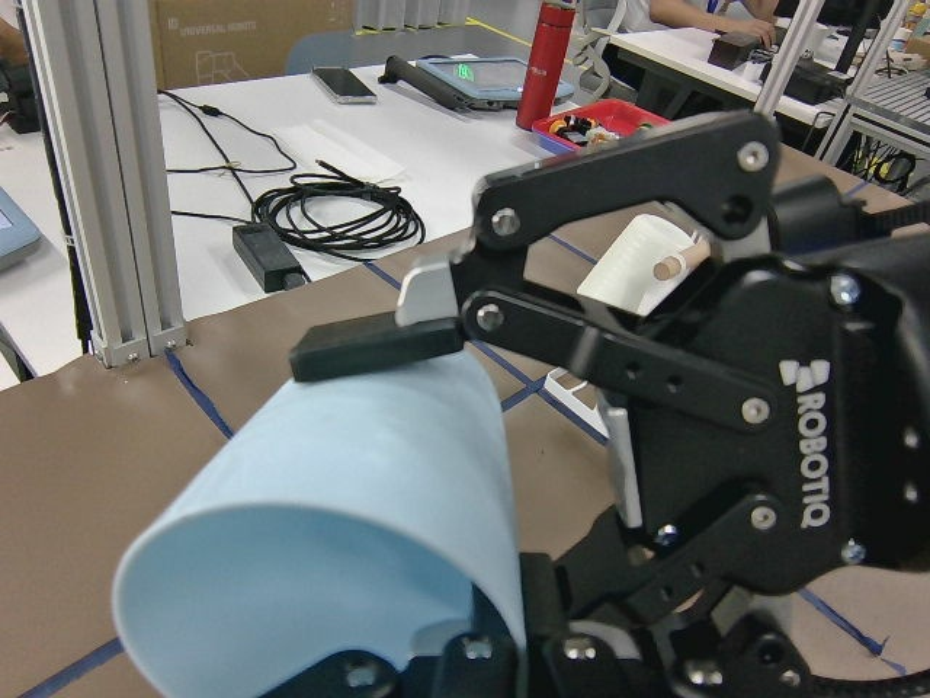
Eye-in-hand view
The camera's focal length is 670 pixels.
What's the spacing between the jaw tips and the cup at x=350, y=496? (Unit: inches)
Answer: That's about 2.5 in.
